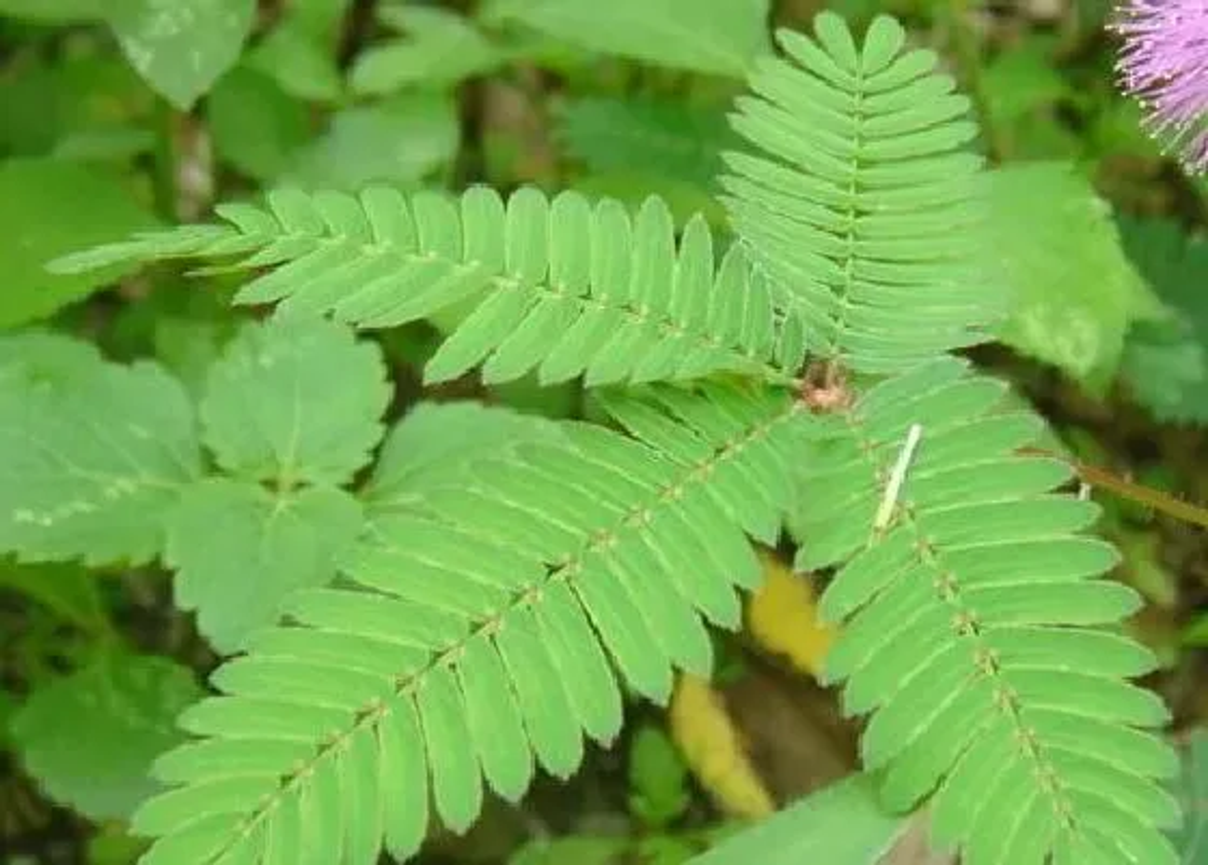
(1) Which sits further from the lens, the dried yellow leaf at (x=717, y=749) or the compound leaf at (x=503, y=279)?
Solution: dried yellow leaf
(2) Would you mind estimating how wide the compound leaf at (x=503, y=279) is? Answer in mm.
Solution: 14
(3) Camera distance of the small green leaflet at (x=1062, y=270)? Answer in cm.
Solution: 27.4
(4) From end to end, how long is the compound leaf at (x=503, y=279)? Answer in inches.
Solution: 2.1
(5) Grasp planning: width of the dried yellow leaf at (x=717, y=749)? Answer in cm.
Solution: 0.5
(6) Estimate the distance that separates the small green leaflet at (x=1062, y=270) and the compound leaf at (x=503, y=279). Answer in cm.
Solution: 7.0
